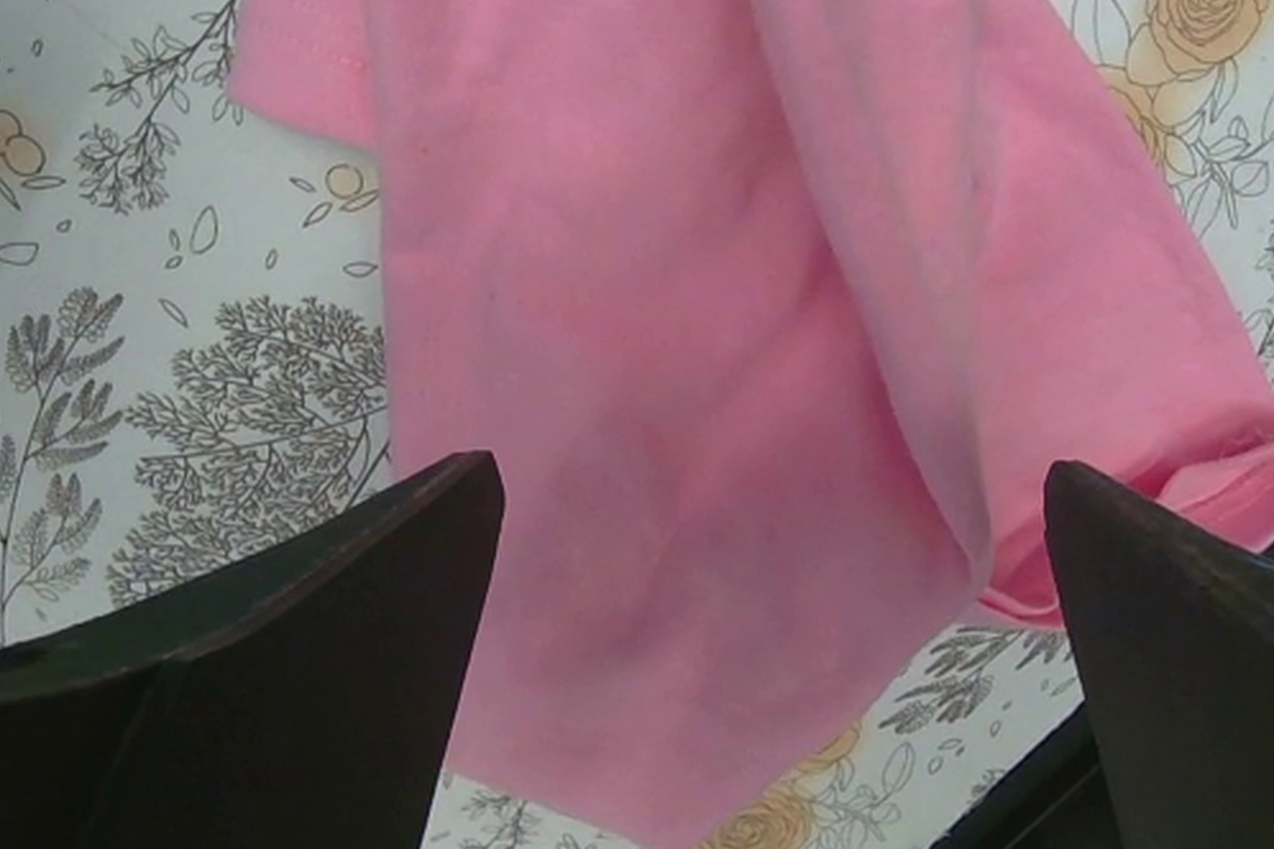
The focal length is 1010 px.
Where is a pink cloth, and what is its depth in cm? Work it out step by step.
Position in the image: (784, 241)
Endpoints: (390, 342), (1078, 51)
Apparent span = √((1078 − 390)² + (342 − 51)²) = 747 px
Real span ≈ 15.9 cm
Distance from the camera = focal length × real span ÷ apparent span = 1010 × 15.9 ÷ 747 = 21.5 cm
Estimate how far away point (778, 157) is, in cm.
19.6
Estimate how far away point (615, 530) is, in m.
0.22
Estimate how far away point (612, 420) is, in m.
0.21
